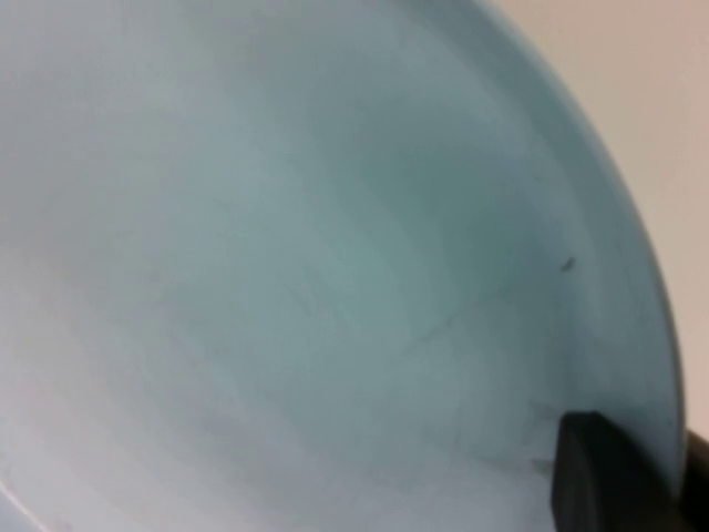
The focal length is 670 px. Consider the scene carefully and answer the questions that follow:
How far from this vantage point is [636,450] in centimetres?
10.1

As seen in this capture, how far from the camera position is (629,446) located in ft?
0.333

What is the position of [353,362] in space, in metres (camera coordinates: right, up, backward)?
(0.000, -0.019, -0.159)

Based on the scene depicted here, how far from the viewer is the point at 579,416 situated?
0.114 meters

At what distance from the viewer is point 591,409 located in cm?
13.5

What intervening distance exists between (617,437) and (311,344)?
7.7cm

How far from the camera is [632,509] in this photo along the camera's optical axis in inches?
3.30

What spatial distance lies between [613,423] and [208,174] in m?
0.100

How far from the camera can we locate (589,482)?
9.4cm

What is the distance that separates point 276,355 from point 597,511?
94mm

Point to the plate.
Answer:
(334,245)

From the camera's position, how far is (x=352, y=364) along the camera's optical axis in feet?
0.521

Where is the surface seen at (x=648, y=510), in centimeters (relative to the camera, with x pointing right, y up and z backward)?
(3.7, -2.8, -8.4)

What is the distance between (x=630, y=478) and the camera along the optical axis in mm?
91
